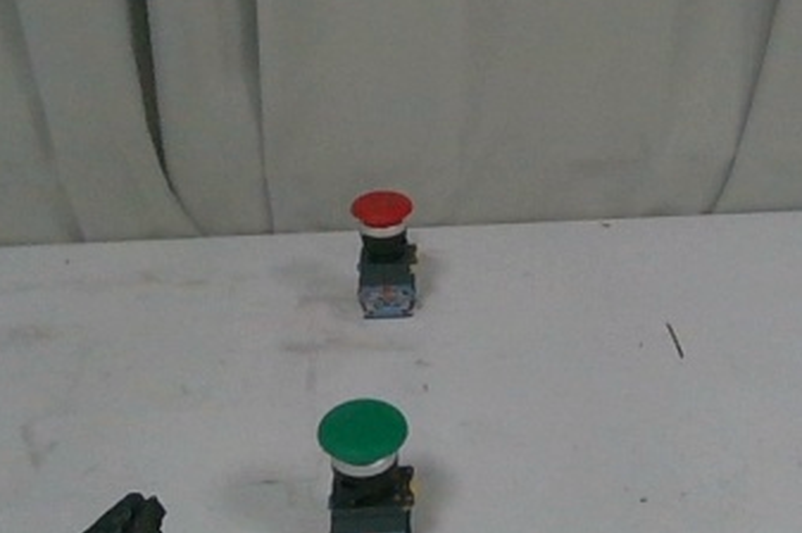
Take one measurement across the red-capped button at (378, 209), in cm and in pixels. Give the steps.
Actual size ≈ 3.8 cm
Opposite edges: (351, 209), (412, 209)
Apparent size = 412 − 351 = 61 px
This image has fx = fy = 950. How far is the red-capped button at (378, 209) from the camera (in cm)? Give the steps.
Distance from the camera = focal length × actual size / apparent size = 950 × 3.8 / 61 = 59.2 cm
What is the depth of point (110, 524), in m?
0.091
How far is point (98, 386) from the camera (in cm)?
55.8
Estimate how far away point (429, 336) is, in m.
0.591
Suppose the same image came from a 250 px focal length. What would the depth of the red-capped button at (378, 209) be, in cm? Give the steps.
Distance from the camera = focal length × actual size / apparent size = 250 × 3.8 / 61 = 15.6 cm
